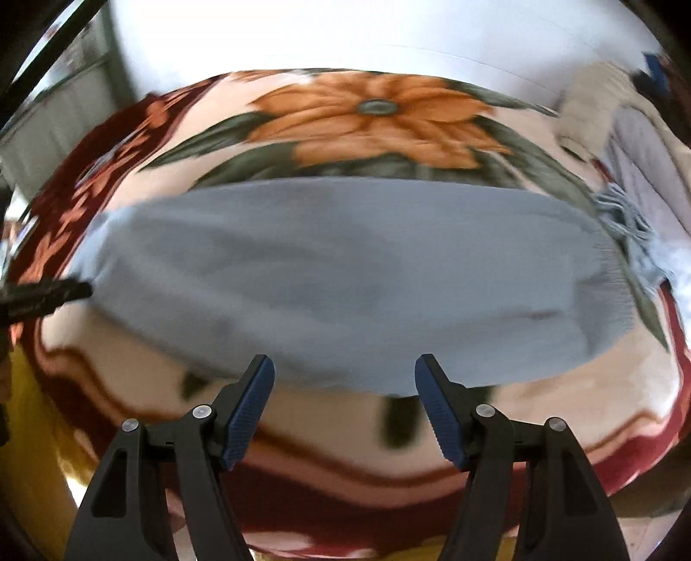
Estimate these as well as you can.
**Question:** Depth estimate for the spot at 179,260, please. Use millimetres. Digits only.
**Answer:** 194

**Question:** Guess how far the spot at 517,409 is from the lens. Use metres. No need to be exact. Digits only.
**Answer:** 0.16

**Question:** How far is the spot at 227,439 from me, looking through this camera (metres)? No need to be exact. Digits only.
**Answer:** 0.07

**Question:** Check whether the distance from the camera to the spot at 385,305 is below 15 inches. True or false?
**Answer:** True

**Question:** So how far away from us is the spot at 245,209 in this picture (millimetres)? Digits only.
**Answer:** 223

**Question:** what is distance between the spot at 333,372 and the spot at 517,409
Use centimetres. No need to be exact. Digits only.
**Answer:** 15

